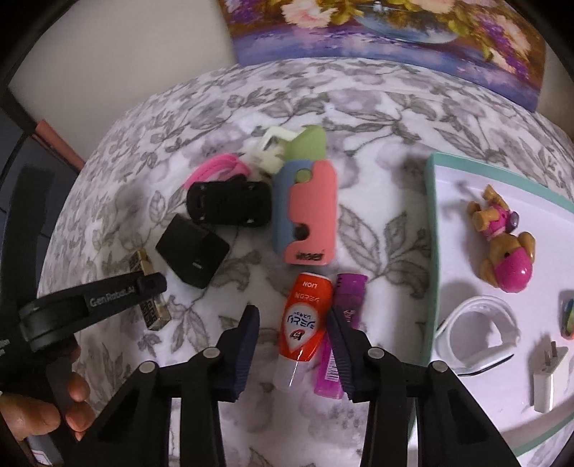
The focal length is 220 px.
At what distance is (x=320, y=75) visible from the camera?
0.783 ft

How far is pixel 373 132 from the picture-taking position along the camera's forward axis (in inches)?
7.10

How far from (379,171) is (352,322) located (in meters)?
0.123

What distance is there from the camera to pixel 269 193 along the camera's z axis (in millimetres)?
151

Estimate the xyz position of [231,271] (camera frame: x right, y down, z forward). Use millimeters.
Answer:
(-46, 15, 166)

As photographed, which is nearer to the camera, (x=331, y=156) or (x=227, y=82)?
(x=331, y=156)

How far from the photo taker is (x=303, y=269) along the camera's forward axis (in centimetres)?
15.4

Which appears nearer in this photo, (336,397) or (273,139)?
(336,397)

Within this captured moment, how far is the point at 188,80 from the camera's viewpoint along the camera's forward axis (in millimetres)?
367

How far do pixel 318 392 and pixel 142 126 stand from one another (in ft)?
1.735

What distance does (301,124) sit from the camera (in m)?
0.205

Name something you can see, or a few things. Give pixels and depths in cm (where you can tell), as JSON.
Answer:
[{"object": "teal-rimmed tray", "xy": [457, 263], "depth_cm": 12.5}, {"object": "white charger", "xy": [545, 378]}, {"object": "purple lighter", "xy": [350, 291], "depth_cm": 13.2}, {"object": "red-orange squeeze bottle", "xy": [305, 323], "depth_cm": 12.4}, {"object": "toy dog", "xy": [502, 233]}, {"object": "white watch", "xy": [477, 330]}]

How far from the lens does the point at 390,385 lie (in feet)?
0.190

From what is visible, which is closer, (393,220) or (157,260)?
(393,220)

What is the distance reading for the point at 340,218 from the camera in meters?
0.160

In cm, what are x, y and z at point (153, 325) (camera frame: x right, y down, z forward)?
(-11.6, 6.1, 15.2)

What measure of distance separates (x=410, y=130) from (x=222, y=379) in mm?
246

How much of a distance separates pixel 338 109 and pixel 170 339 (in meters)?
0.283
